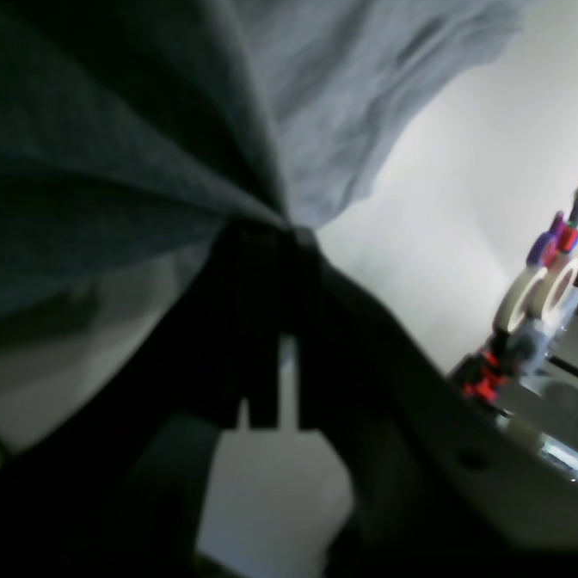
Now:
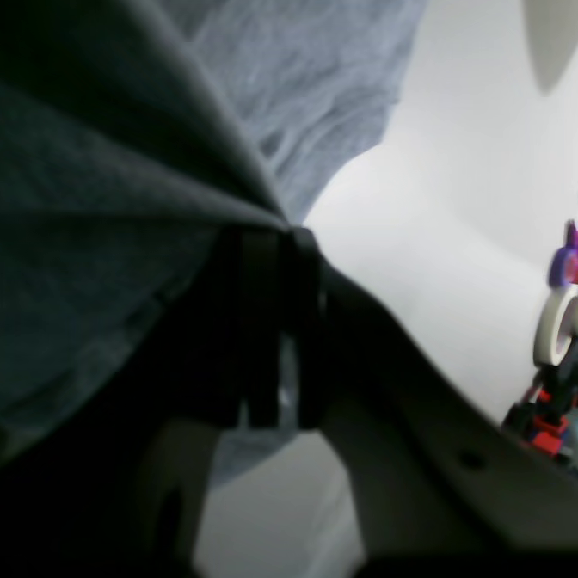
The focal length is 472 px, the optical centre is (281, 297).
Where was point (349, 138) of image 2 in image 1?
[487, 43]
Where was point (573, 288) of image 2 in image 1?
[542, 271]
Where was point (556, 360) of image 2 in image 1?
[510, 328]
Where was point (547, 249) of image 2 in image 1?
[533, 232]
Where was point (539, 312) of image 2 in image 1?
[510, 285]
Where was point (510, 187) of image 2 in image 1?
[540, 155]
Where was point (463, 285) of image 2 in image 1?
[482, 225]
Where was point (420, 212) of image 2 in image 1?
[486, 141]
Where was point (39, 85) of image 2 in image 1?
moved
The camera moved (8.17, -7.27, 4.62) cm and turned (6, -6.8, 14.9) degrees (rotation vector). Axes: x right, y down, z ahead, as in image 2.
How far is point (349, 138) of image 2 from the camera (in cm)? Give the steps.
Match in image 1: (487, 43)
Lens distortion: small
With the camera's turn undone = (487, 43) rotated by (-6, 6.8, -14.9) degrees = (476, 42)
Parallax in x = 476 - 349 = 127 px
Pixels from centre = 476 - 281 = 195 px
Depth = (focal length * move right - pixels from centre * move ahead) / parallax = (472 * 8.17 - 195 * 4.62) / 127 = (3856.24 - 900.9) / 127 = 2955.34 / 127 = 23.3 cm
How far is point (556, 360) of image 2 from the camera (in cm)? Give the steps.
Match in image 1: (510, 328)
Lens distortion: small
With the camera's turn undone = (510, 328) rotated by (-6, 6.8, -14.9) degrees = (592, 309)
Parallax in y = 309 - 360 = -51 px
Pixels from centre = 309 - 297 = 12 px
Depth = (focal length * move down - pixels from centre * move ahead) / parallax = (472 * (-7.27) - 12 * 4.62) / (-51) = (-3431.44 - 55.44) / (-51) = -3486.88 / (-51) = 68.4 cm
